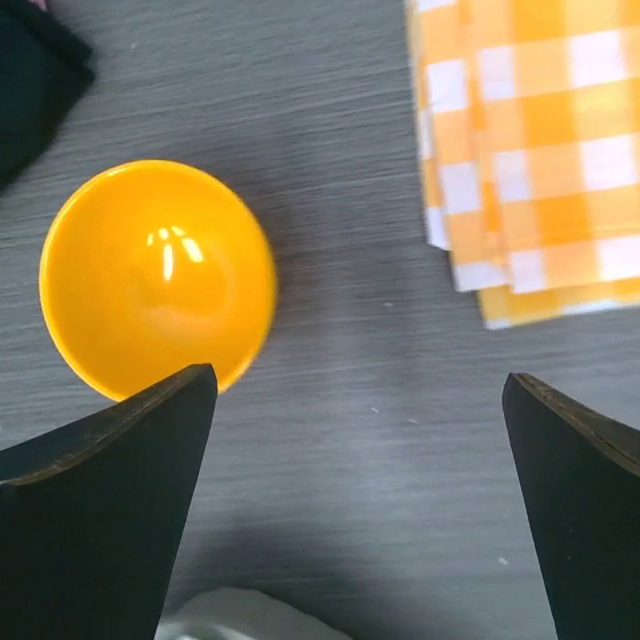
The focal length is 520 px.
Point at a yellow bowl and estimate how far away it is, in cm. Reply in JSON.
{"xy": [158, 272], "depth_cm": 26.5}
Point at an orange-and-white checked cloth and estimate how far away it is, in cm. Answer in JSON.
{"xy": [596, 176], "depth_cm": 25.1}
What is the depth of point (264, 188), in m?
0.281
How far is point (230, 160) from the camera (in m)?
0.282
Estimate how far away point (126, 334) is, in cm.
25.9
